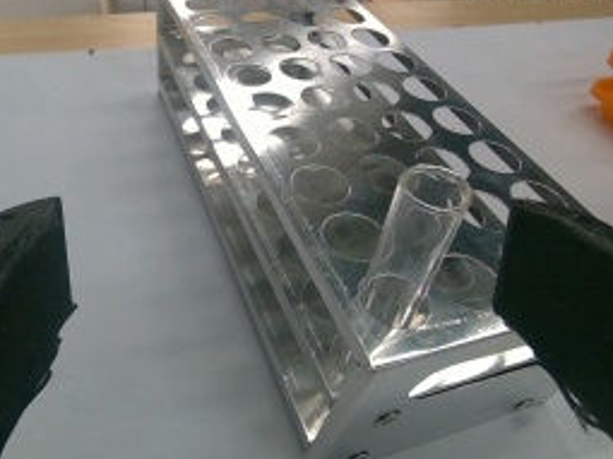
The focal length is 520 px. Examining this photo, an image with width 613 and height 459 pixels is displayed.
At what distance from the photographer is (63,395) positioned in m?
0.177

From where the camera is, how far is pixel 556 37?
484 mm

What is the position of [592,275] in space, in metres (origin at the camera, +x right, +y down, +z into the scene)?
(0.042, 0.007, 0.085)

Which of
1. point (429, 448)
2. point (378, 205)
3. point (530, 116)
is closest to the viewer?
point (378, 205)

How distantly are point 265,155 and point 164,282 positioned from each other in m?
0.081

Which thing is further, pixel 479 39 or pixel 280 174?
pixel 479 39

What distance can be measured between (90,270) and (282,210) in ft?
0.346

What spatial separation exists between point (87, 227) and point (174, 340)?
0.074 meters

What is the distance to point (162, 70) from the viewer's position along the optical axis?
0.302m

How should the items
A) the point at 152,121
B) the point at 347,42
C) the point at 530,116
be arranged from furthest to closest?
the point at 530,116 → the point at 152,121 → the point at 347,42

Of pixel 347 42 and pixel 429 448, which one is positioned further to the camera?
pixel 347 42

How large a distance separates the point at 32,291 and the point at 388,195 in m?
0.119

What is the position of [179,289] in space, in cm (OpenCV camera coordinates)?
(-5.5, 2.6, 22.0)

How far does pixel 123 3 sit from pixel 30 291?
1.671 m

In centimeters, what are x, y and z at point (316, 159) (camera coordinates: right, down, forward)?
(0.3, -2.4, 17.9)

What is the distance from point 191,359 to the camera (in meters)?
0.198

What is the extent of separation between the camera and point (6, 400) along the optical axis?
69 millimetres

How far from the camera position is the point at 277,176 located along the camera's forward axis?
0.170m

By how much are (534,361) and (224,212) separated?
0.425 ft

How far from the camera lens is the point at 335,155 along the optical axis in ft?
0.600

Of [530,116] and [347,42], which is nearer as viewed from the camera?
[347,42]

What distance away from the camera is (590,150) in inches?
14.15

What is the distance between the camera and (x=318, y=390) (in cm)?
17.2
